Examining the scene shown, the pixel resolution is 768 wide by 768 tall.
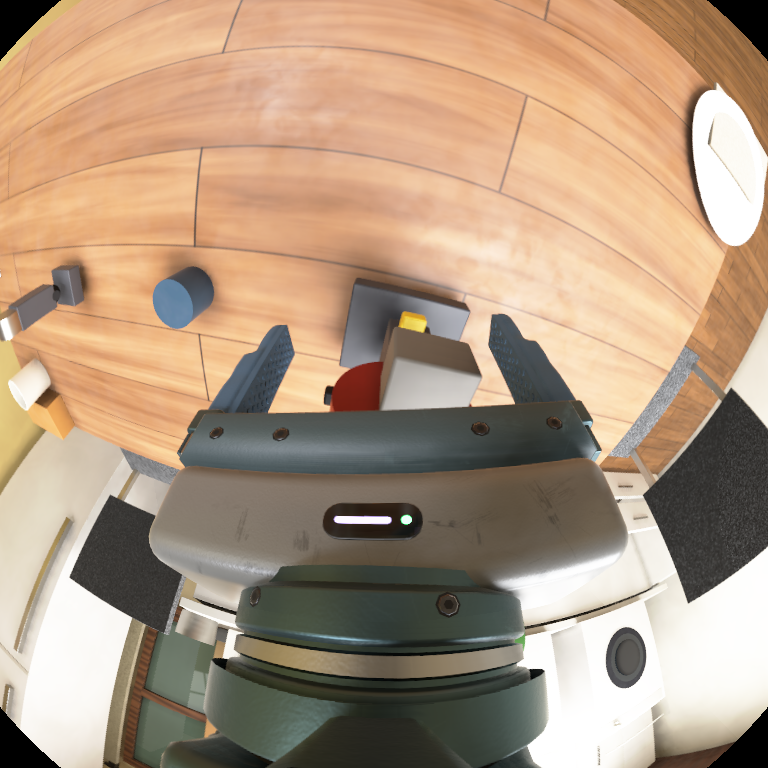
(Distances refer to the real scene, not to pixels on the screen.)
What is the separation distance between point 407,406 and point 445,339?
0.044 meters

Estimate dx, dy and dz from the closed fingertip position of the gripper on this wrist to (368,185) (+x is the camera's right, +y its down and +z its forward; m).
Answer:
(-0.017, -0.151, 0.070)

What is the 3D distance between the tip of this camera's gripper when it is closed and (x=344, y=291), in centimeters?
15.4

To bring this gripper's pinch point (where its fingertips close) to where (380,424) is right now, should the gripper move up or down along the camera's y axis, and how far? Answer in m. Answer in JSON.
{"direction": "down", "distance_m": 0.038}

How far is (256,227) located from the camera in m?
0.253

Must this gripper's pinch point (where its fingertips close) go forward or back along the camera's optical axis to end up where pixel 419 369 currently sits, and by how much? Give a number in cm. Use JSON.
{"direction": "back", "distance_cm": 2.2}

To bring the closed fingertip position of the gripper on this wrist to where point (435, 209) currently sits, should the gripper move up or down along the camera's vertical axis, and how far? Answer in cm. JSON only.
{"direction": "up", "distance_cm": 13.2}

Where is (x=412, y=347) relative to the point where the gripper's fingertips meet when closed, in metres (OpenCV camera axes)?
(0.011, 0.010, -0.014)

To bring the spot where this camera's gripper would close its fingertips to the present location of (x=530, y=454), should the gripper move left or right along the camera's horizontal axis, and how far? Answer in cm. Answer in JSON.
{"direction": "right", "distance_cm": 3.1}

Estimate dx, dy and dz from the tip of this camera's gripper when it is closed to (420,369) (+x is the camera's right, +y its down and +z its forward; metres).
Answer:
(0.014, 0.021, -0.022)

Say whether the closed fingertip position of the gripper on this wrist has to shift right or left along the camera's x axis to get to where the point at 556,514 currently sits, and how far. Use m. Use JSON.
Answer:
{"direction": "right", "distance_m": 0.031}

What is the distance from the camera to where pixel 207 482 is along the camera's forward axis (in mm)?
61

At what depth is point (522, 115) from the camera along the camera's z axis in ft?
0.585

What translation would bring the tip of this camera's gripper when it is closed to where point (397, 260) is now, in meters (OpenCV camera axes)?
(0.010, -0.091, 0.113)

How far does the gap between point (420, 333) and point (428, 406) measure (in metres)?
0.040

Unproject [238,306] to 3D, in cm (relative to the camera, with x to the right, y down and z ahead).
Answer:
(-16.2, -8.6, 30.3)

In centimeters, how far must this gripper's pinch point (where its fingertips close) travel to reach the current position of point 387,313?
11.4

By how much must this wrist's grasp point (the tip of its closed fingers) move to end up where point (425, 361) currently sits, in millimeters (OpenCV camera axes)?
(16, 17, -22)

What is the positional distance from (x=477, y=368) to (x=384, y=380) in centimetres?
4.8

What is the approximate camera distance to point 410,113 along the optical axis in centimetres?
18.9
